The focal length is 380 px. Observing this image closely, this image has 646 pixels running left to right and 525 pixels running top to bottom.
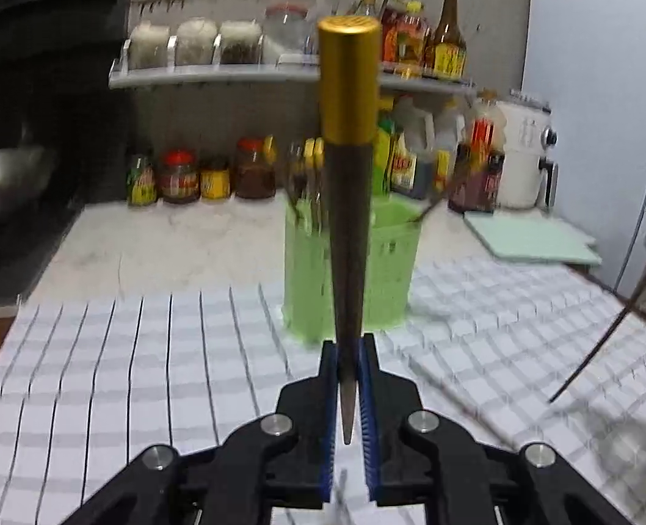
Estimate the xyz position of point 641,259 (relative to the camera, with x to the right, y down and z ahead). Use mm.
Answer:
(751, -7, 654)

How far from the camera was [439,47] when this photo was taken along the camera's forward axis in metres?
0.72

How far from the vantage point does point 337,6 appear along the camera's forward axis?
651 mm

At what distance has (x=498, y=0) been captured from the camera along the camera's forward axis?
0.80 m

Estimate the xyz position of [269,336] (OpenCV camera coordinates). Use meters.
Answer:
(-0.059, 0.080, 0.404)

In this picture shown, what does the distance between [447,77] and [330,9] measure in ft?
1.02

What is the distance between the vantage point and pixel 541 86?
860 millimetres

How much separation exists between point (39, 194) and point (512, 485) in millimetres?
751

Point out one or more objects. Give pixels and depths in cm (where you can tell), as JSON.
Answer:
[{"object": "white checked cloth", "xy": [149, 380], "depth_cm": 32.1}, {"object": "green utensil basket", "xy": [375, 270]}, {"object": "dark chopstick", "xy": [347, 240], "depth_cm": 6.7}]

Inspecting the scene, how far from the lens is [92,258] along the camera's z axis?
0.54 metres

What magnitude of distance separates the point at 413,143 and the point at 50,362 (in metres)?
0.83

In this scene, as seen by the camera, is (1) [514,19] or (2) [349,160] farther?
(1) [514,19]

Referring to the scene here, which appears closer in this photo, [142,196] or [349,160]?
[349,160]

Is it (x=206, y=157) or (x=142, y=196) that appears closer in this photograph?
(x=142, y=196)

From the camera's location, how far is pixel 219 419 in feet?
0.97

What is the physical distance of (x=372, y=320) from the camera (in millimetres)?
417

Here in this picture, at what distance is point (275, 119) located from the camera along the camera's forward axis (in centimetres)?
80.1

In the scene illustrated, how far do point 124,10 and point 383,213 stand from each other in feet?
2.20
